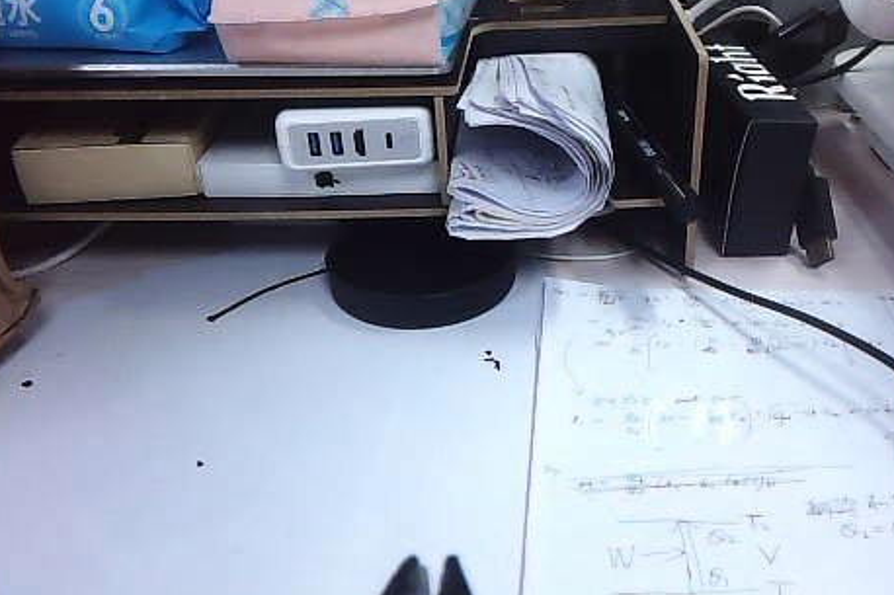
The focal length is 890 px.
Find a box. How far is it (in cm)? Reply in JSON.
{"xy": [129, 158], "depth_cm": 45.5}
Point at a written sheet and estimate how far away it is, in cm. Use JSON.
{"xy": [750, 527], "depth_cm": 31.7}
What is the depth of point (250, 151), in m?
0.467
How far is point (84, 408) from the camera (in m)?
0.390
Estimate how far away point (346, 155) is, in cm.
44.5
